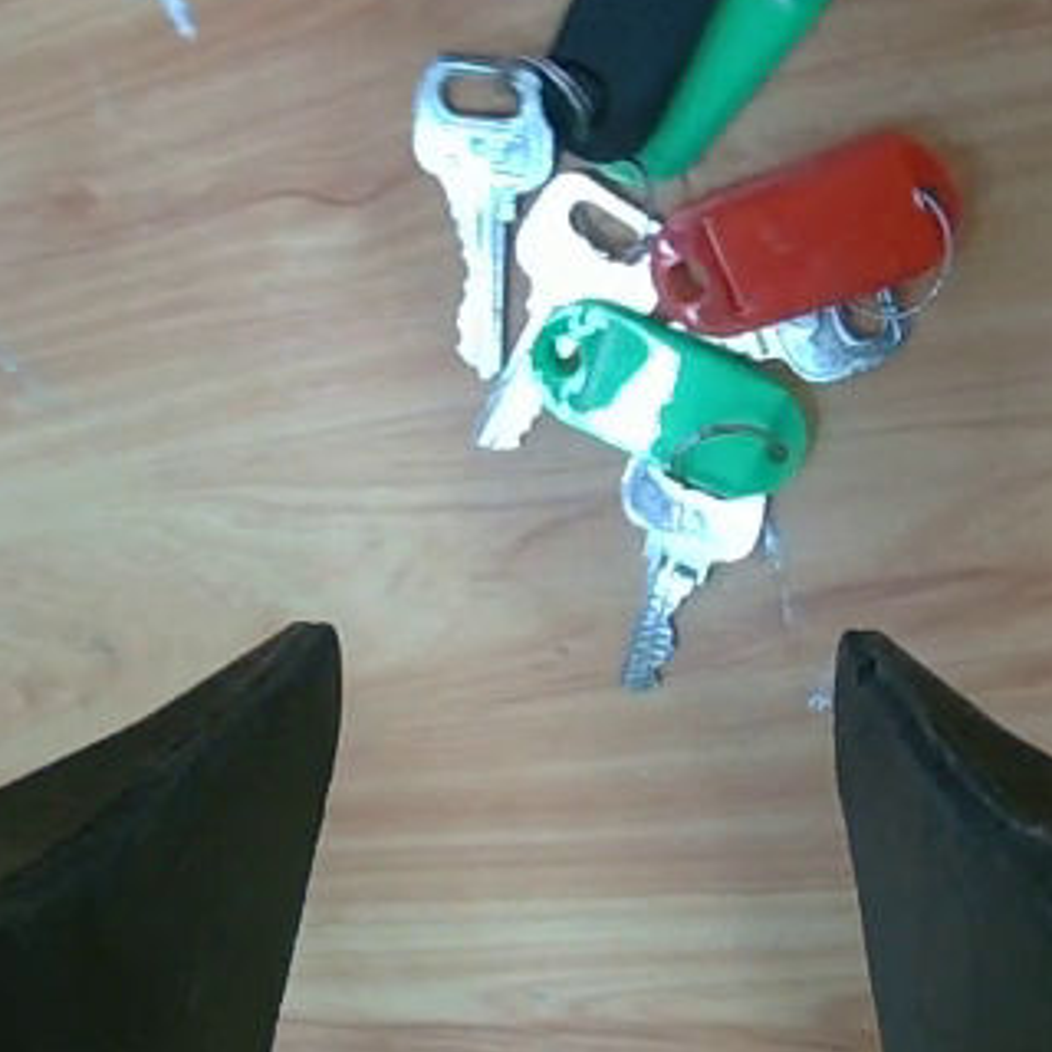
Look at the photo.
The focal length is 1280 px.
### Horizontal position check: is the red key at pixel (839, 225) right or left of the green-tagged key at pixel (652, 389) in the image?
Right

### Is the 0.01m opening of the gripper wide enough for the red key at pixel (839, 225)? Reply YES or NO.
NO

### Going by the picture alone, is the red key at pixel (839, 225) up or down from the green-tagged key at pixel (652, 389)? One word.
Up

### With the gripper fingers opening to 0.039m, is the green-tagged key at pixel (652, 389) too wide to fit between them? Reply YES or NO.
NO

